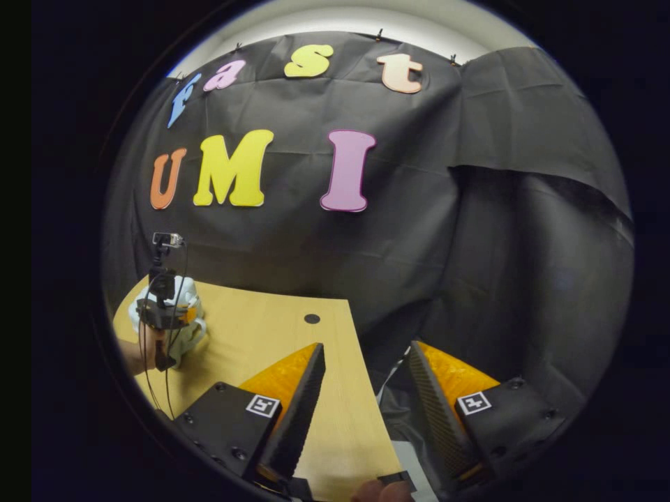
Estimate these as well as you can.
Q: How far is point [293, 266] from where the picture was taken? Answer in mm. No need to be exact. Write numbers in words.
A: Eight hundred fourteen millimetres
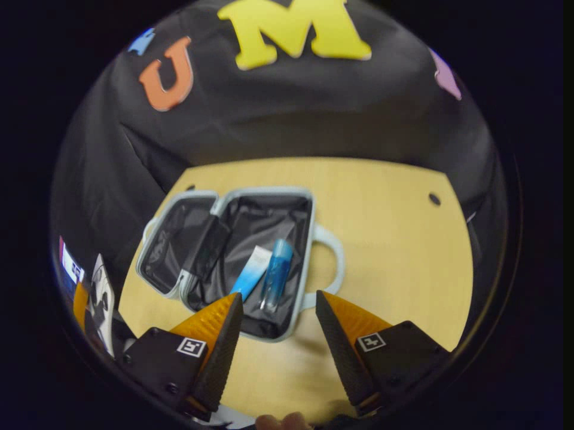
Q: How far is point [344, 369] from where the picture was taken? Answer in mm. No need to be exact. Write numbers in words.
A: Sixty-eight millimetres
